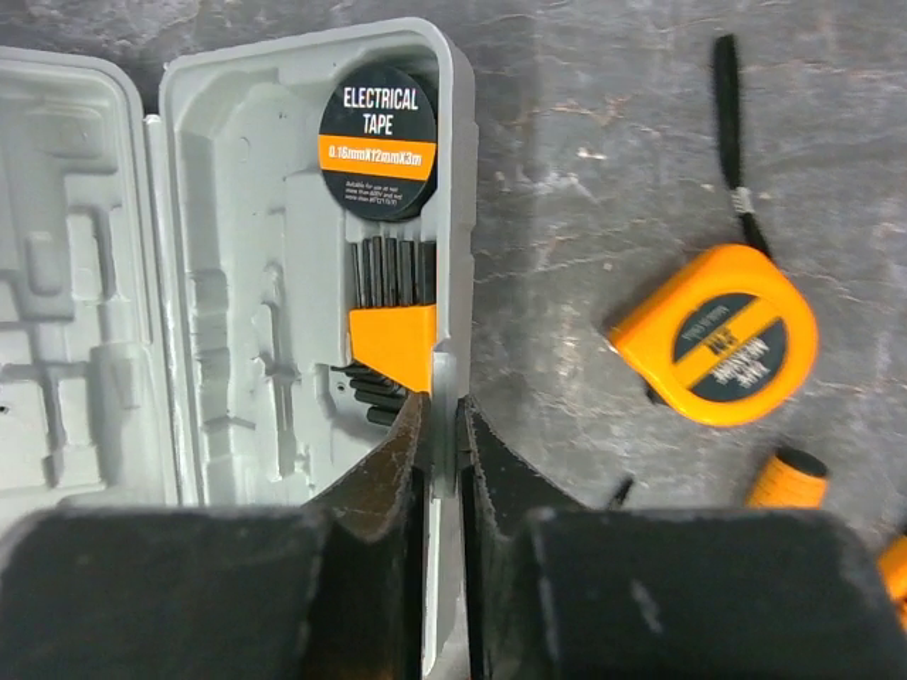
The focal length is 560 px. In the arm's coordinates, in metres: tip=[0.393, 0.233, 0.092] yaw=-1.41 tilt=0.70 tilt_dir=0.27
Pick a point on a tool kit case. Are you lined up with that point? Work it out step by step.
Tool kit case: at (177, 276)
Where the gripper would land, going straight down: (461, 349)
Offset right in the picture ≈ -0.104 m
Offset up in the picture ≈ 0.031 m
Picture right, in the arm's axes = (cos(yaw), sin(yaw)) = (cos(-1.41), sin(-1.41)) = (0.160, -0.987)
Picture up, in the arm's axes = (-sin(yaw), cos(yaw)) = (0.987, 0.160)
Move = offset right * picture right + offset up * picture up = -0.104 * (0.160, -0.987) + 0.031 * (0.987, 0.160) = (0.014, 0.108) m
Target = tip + move = (0.393, 0.233) + (0.014, 0.108) = (0.407, 0.341) m
Distance to move = sqrt(0.014^2 + 0.108^2) = 0.109 m
Lined up (within 0.02 m)? 0.109 >= 0.02, so no
